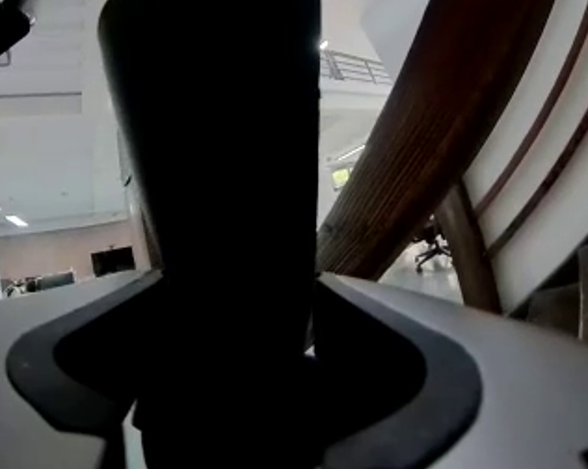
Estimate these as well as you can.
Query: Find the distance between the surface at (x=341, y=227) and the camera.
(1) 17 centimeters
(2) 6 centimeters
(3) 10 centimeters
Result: (1)
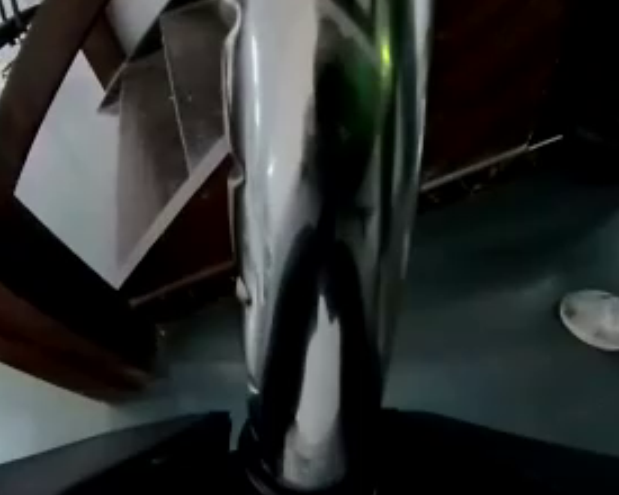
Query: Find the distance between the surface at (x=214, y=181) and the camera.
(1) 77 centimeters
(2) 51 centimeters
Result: (2)
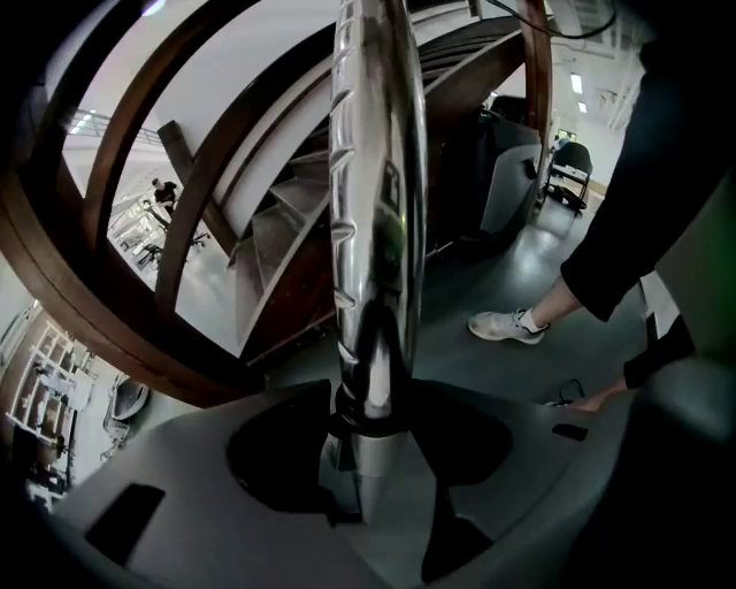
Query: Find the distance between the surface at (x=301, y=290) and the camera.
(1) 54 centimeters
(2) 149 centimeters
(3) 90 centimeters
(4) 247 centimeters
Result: (1)
